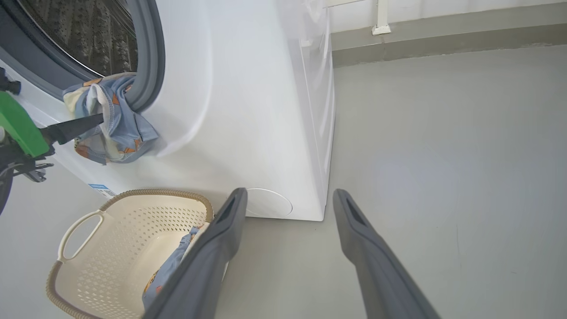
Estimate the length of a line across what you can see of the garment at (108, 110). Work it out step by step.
True size ~ 13.2 cm
Endpoints: (100, 78), (122, 162)
Size in the image = sqrt((122 - 100)**2 + (162 - 78)**2) = 87 px
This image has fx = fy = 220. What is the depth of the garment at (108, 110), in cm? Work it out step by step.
Depth = focal length * true size / size in the image = 220 * 13.2 / 87 = 33.4 cm
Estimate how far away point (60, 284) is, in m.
0.35
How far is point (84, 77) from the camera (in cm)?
38.1
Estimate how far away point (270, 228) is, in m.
0.47
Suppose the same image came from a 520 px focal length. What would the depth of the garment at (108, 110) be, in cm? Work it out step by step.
Depth = focal length * true size / size in the image = 520 * 13.2 / 87 = 78.9 cm
